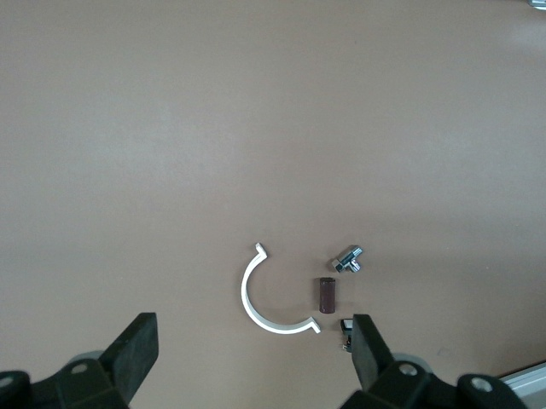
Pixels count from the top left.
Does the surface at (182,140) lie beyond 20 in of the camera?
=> yep
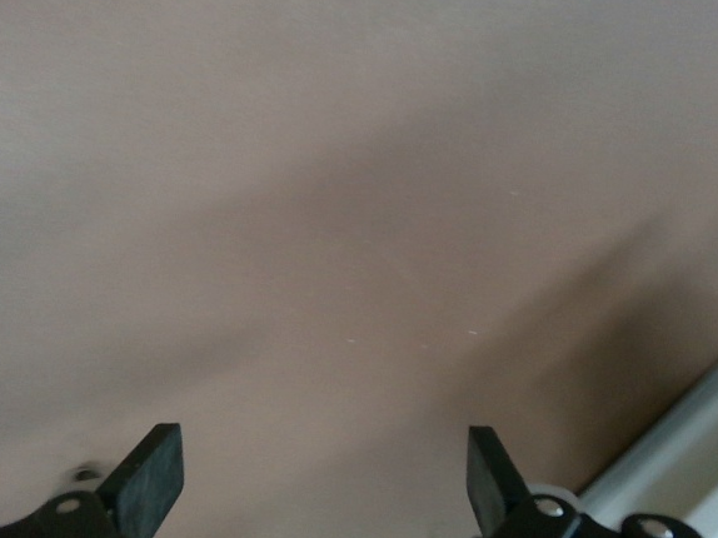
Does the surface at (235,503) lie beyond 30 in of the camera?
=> nope
